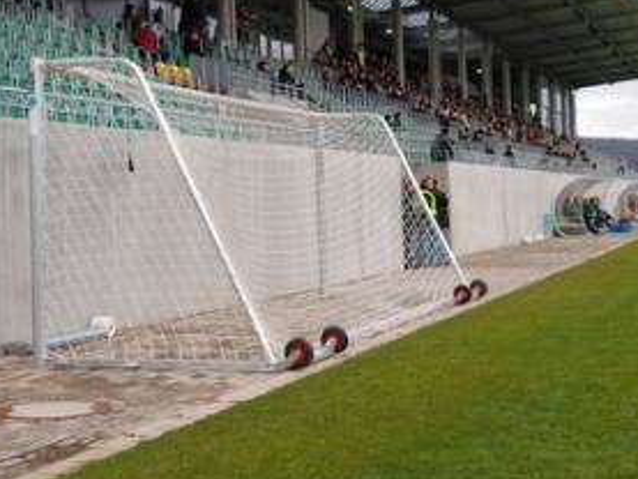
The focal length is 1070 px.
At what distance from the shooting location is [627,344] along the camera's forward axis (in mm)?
9440

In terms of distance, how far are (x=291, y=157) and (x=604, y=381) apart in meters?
9.06

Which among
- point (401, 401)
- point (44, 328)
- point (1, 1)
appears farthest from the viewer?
point (1, 1)

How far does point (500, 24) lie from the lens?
4881 cm

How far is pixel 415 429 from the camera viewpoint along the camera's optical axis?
6.31m

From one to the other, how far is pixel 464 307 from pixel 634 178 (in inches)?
1939

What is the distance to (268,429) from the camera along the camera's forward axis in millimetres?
6524

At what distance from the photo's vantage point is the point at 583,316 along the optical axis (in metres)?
11.7

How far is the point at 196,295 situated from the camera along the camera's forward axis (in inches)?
520

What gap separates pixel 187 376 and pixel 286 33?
95.7ft

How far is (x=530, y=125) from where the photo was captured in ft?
193

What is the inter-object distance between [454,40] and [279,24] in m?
17.4

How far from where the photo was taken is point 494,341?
32.9 ft

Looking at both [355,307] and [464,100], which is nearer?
[355,307]

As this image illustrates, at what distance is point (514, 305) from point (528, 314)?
115 cm

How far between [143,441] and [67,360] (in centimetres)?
324

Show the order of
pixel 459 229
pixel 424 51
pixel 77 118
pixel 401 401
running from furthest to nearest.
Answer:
pixel 424 51 → pixel 459 229 → pixel 77 118 → pixel 401 401

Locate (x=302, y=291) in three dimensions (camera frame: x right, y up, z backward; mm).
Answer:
(-231, -772, -16010)

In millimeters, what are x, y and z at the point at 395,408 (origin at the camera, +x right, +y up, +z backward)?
(501, -1110, -6990)

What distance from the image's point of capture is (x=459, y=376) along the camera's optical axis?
816 cm

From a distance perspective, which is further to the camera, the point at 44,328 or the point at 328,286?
the point at 328,286

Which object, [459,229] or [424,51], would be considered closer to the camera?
[459,229]

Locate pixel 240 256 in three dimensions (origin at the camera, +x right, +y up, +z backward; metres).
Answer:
(-1.07, -0.24, -14.83)
